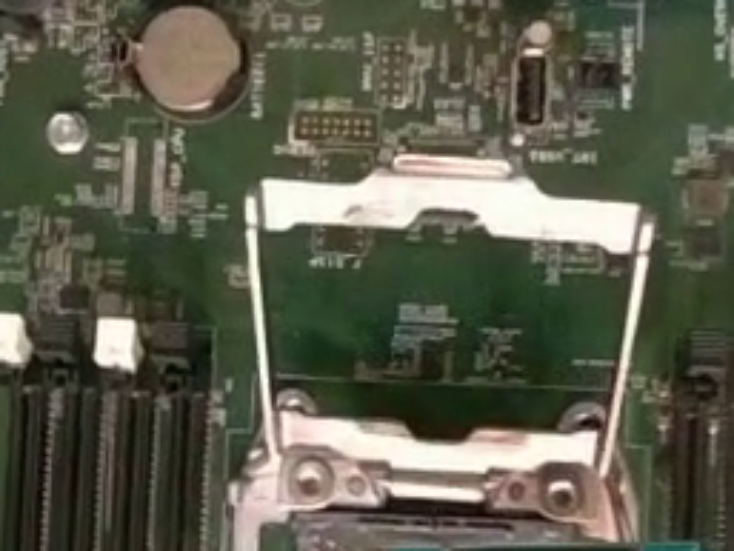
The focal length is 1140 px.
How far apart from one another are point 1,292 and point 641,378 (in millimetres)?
123

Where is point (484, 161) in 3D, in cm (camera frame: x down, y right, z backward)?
(-2.2, 2.2, -21.4)

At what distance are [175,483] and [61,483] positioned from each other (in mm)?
22

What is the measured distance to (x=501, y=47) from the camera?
0.218 meters

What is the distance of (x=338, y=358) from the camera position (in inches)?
8.56

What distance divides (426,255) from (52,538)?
0.088 m

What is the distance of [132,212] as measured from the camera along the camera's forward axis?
0.732ft

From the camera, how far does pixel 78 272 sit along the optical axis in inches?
8.80

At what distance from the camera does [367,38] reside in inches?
8.68

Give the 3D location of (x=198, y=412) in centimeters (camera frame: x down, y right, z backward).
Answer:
(2.6, -3.1, -21.8)

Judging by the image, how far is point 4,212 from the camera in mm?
226

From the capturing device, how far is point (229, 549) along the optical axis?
8.49 inches

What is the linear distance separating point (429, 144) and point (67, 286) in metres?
0.074

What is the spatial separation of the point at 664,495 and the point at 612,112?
7.3cm

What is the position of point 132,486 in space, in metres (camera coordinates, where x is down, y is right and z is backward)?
(0.040, -0.043, -0.217)

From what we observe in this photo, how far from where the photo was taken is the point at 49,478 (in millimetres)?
220

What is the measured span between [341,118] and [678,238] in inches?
2.70

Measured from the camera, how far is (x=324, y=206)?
21.8cm
